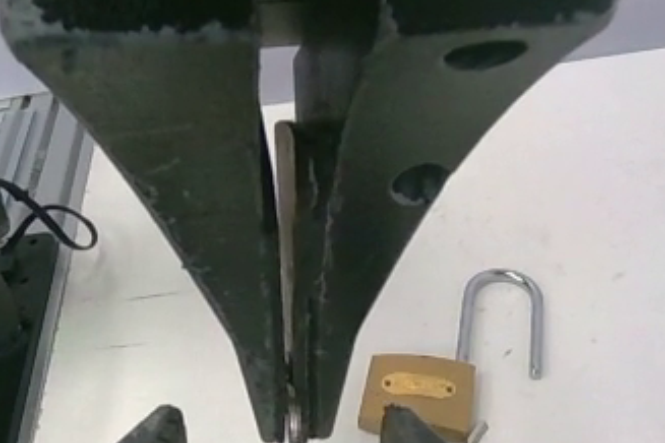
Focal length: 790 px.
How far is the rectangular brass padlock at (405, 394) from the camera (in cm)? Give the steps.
True size ≈ 5.7 cm
Endpoints: (364, 388), (473, 404)
Size in the image = √((473 - 364)² + (404 - 388)²) = 110 px
Distance = focal length · true size / size in the image = 790 · 5.7 / 110 = 40.9 cm
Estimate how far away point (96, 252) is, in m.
0.555
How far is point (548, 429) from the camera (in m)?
0.407
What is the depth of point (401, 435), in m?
0.129
